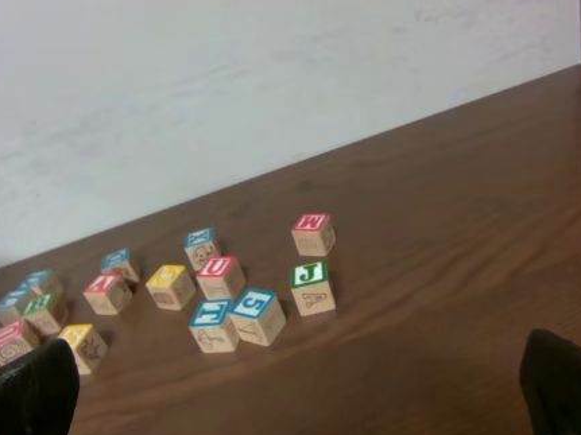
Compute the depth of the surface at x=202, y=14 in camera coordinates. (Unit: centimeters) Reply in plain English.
Looking through the camera, the surface at x=202, y=14 is about 52.4 cm away.
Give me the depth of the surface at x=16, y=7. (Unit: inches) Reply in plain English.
In camera coordinates, the surface at x=16, y=7 has a depth of 19.1 in.
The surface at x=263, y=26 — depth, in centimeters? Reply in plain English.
From the lens, the surface at x=263, y=26 is about 54.3 cm away.
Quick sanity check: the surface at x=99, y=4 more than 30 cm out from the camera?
Yep.
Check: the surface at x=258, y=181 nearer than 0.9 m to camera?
Yep.
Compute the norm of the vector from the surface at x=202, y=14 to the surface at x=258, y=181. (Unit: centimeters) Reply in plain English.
The distance separating the surface at x=202, y=14 and the surface at x=258, y=181 is roughly 22.2 cm.
